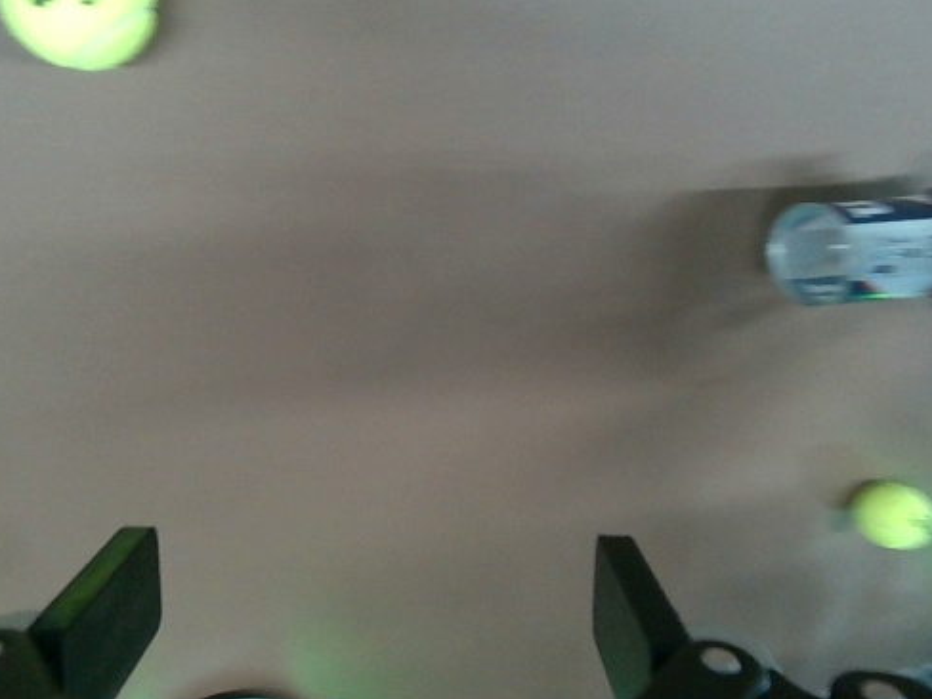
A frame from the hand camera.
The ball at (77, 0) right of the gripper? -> No
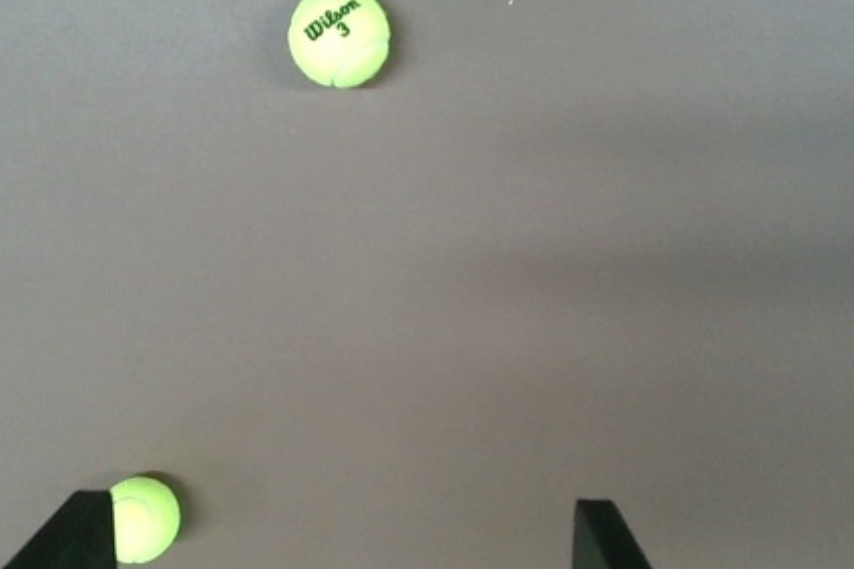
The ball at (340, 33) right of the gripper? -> No
